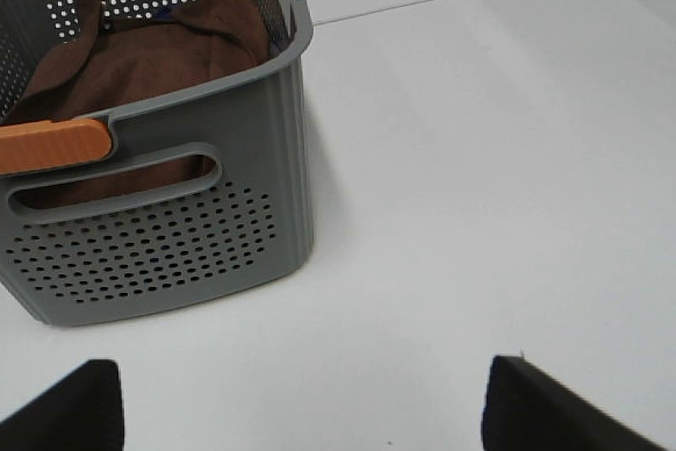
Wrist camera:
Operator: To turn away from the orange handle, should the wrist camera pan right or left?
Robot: right
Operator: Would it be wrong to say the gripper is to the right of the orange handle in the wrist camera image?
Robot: no
